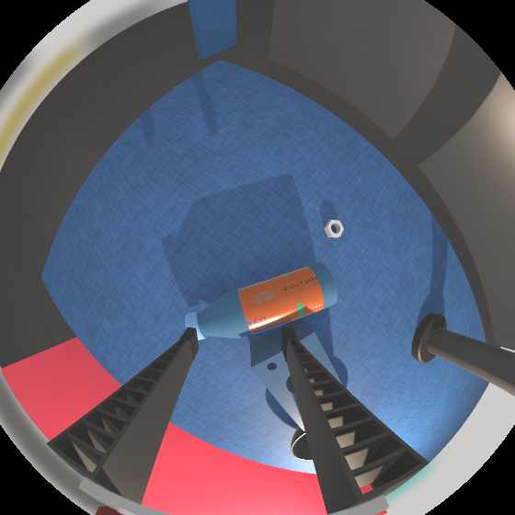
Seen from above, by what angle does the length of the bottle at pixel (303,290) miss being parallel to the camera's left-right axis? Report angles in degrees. 18 deg
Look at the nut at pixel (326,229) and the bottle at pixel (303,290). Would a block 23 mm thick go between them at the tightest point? Yes
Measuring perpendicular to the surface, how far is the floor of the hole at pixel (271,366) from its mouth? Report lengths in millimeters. 11 mm
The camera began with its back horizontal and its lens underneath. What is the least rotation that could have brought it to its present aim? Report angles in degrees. 4 deg
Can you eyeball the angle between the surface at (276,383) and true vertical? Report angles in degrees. 90 deg
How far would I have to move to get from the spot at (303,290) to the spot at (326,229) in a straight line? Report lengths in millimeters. 86 mm
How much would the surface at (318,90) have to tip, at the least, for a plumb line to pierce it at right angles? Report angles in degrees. 90 deg
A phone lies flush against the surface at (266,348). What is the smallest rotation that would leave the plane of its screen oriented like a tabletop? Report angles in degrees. 90 deg
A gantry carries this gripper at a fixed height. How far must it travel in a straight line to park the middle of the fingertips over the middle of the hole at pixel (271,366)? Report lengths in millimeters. 48 mm
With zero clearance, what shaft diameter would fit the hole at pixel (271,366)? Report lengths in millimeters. 9 mm
